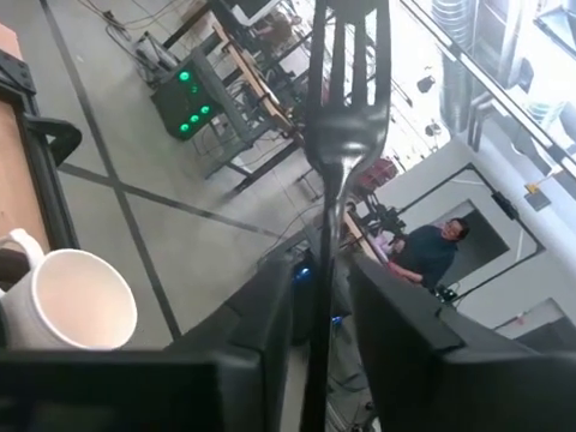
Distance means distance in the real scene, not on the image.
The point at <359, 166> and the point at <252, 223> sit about 3.62 meters from each other.
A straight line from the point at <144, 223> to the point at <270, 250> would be 1.67 meters long.
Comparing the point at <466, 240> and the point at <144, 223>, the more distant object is the point at <466, 240>.
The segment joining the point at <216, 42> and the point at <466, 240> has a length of 2.93 meters.
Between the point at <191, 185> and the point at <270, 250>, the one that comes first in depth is the point at <191, 185>.
